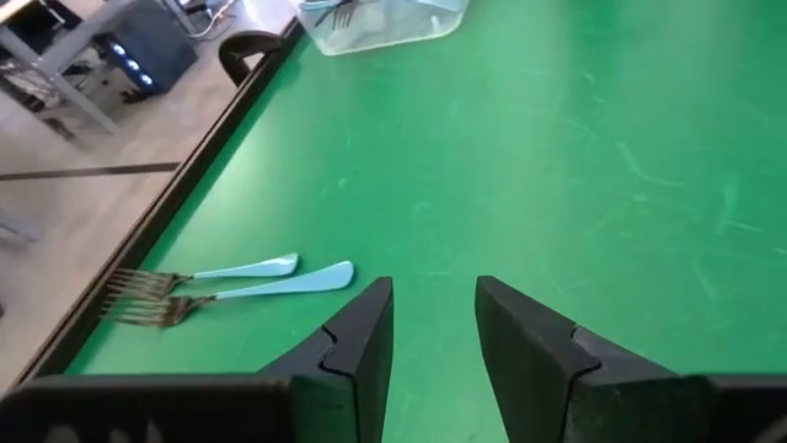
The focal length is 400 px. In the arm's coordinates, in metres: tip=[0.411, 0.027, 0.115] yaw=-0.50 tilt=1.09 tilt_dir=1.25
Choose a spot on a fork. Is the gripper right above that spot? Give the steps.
Fork: pixel (140, 311)
Spot straight below the gripper: (495, 413)
Error right in the picture ≈ -0.277 m
Error up in the picture ≈ 0.102 m
Picture right, in the arm's axes = (cos(yaw), sin(yaw)) = (cos(-0.50), sin(-0.50)) = (0.878, -0.479)
Picture up, in the arm's axes = (-sin(yaw), cos(yaw)) = (0.479, 0.878)
Move = error right · picture right + error up · picture up = -0.277 · (0.878, -0.479) + 0.102 · (0.479, 0.878) = (-0.194, 0.222) m
Goal = tip + move = (0.411, 0.027) + (-0.194, 0.222) = (0.217, 0.249) m
Length of the move = √((-0.194)² + 0.222²) = 0.295 m
Lined up (within 0.02 m)? 0.295 ≥ 0.02, so no
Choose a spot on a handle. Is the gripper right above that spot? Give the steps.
Handle: pixel (328, 278)
Spot straight below the gripper: (495, 413)
Error right in the picture ≈ -0.100 m
Error up in the picture ≈ 0.096 m
Picture right, in the arm's axes = (cos(yaw), sin(yaw)) = (cos(-0.50), sin(-0.50)) = (0.878, -0.479)
Picture up, in the arm's axes = (-sin(yaw), cos(yaw)) = (0.479, 0.878)
Move = error right · picture right + error up · picture up = -0.100 · (0.878, -0.479) + 0.096 · (0.479, 0.878) = (-0.042, 0.132) m
Goal = tip + move = (0.411, 0.027) + (-0.042, 0.132) = (0.369, 0.159) m
Length of the move = √((-0.042)² + 0.132²) = 0.139 m
Lined up (within 0.02 m)? 0.139 ≥ 0.02, so no
